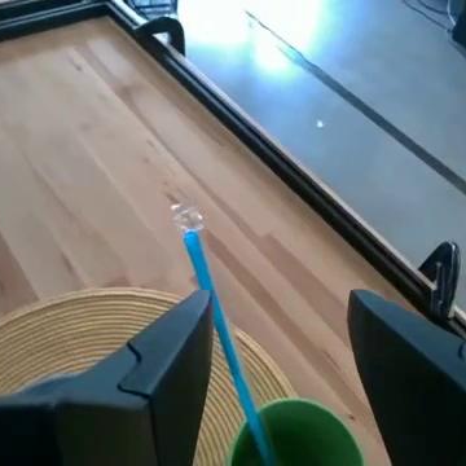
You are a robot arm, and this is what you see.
[request] Tell me the sideways offset of the blue straw at <197, 246> relative to the end effector. A rough figure will do.
[reply] left 0.03 m
[request] What's the forward offset of the green cup at <312, 440> from the fingertips along the tool axis? A rough figure will do.
[reply] approx. 0.13 m
[request] In the image from the wrist camera, what shift lines the gripper up on the green cup at <312, 440>? A rough figure will do.
[reply] right 0.04 m; down 0.18 m
[request] Along the line the hand is pointing, how far ahead of the fingertips does the blue straw at <197, 246> lie? A rough figure will do.
[reply] approx. 0.08 m
